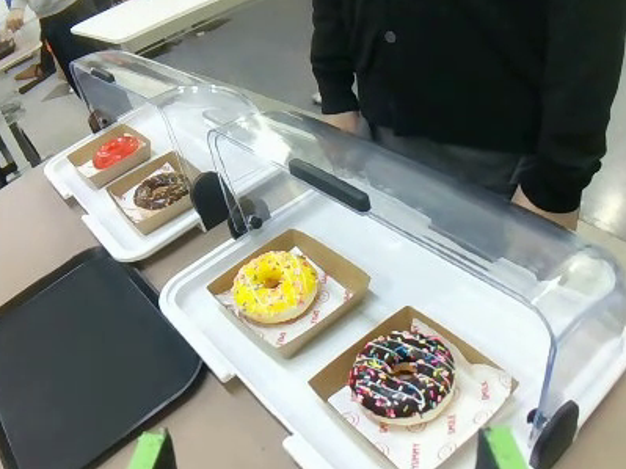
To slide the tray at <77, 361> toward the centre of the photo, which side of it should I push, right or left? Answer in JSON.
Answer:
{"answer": "left"}
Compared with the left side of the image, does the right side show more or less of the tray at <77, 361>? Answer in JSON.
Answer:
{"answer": "less"}
